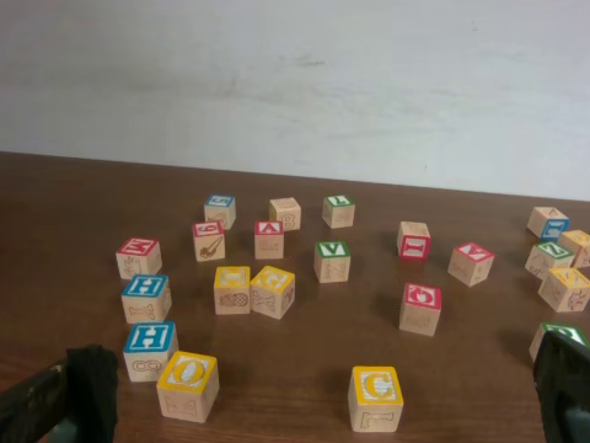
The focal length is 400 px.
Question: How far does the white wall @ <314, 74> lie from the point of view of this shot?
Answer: Around 0.554m.

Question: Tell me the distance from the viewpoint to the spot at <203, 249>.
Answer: Around 0.417m.

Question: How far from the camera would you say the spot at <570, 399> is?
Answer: Around 0.073m.

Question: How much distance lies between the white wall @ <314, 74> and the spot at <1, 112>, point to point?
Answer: Around 0.491m.

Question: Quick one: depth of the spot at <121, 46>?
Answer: Around 0.566m.

